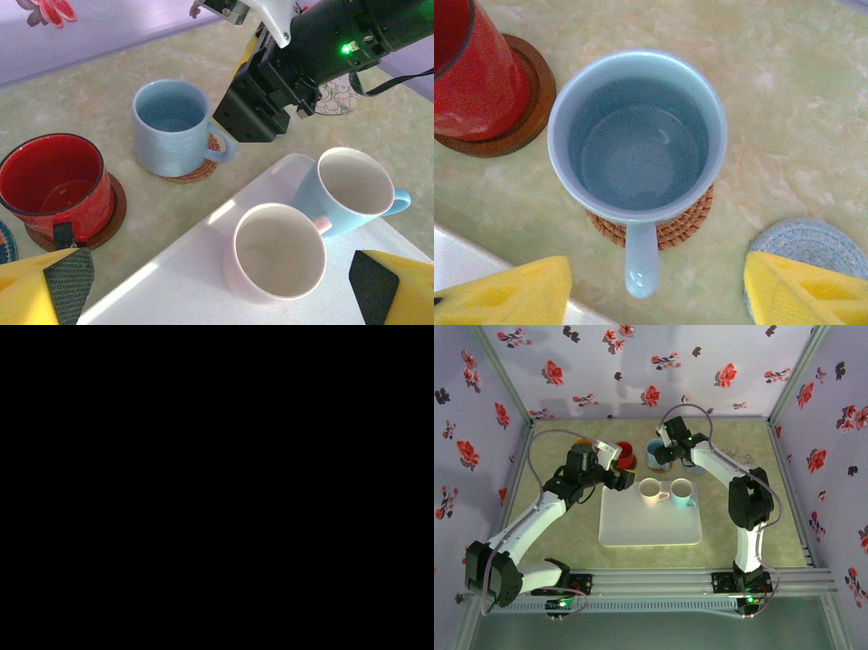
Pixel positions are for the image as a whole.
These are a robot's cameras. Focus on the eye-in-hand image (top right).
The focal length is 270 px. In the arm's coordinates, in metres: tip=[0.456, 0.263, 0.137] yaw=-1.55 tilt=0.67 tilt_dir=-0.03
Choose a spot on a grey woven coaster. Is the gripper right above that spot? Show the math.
Grey woven coaster: pixel (815, 237)
Where the gripper would land: (654, 254)
Error right in the picture ≈ 0.133 m
Error up in the picture ≈ 0.000 m
Picture right, in the arm's axes = (cos(yaw), sin(yaw)) = (cos(-1.55), sin(-1.55)) = (0.021, -1.000)
Picture up, in the arm's axes = (-sin(yaw), cos(yaw)) = (1.000, 0.021)
Move = error right × picture right + error up × picture up = 0.133 × (0.021, -1.000) + 0.000 × (1.000, 0.021) = (0.003, -0.133) m
New position = tip + move = (0.456, 0.263) + (0.003, -0.133) = (0.459, 0.130) m
Length of the move = √(0.003² + (-0.133)²) = 0.133 m
Lined up (within 0.02 m)? 0.133 ≥ 0.02, so no
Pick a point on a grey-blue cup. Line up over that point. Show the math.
Grey-blue cup: pixel (637, 135)
Where the gripper would land: (654, 254)
Error right in the picture ≈ -0.009 m
Error up in the picture ≈ 0.086 m
Picture right, in the arm's axes = (cos(yaw), sin(yaw)) = (cos(-1.55), sin(-1.55)) = (0.021, -1.000)
Picture up, in the arm's axes = (-sin(yaw), cos(yaw)) = (1.000, 0.021)
Move = error right × picture right + error up × picture up = -0.009 × (0.021, -1.000) + 0.086 × (1.000, 0.021) = (0.086, 0.011) m
New position = tip + move = (0.456, 0.263) + (0.086, 0.011) = (0.542, 0.274) m
Length of the move = √(0.086² + 0.011²) = 0.087 m
Lined up to begin with (within 0.02 m)? 0.087 ≥ 0.02, so no
